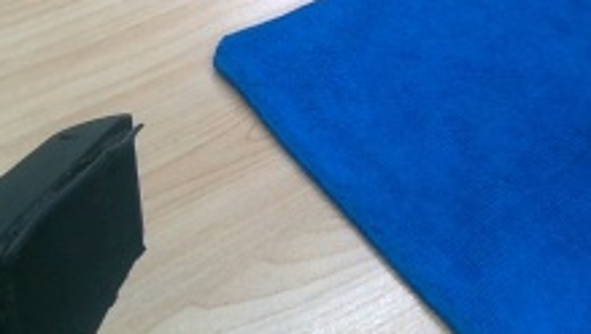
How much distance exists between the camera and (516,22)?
305 millimetres

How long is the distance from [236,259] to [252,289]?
0.042 feet

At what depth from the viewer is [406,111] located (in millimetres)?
266

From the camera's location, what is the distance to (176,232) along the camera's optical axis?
22.7 cm

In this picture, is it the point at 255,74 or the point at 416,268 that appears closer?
the point at 416,268

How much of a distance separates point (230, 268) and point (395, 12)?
0.16m

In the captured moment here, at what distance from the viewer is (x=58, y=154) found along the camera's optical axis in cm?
8.3

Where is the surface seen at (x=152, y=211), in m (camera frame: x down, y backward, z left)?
(0.017, -0.232, 0.055)

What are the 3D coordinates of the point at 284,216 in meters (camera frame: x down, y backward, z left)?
(0.019, -0.234, 0.004)

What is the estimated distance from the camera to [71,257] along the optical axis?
7.7 centimetres

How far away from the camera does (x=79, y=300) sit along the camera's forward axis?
80 millimetres

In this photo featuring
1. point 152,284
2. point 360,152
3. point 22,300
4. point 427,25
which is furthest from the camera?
point 427,25

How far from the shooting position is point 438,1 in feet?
1.02

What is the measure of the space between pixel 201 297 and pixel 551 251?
0.14 metres

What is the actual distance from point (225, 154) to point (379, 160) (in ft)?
0.21

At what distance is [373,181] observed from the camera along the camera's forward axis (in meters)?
0.24

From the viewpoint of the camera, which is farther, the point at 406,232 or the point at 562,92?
the point at 562,92

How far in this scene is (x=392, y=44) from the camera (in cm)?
28.9

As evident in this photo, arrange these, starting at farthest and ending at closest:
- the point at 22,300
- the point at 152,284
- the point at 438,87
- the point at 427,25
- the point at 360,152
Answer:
the point at 427,25
the point at 438,87
the point at 360,152
the point at 152,284
the point at 22,300

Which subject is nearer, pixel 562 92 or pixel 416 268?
pixel 416 268

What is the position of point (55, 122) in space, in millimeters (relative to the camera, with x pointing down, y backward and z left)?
(-19, -252, 101)

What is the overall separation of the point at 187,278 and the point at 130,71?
106mm

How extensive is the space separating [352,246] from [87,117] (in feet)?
0.41
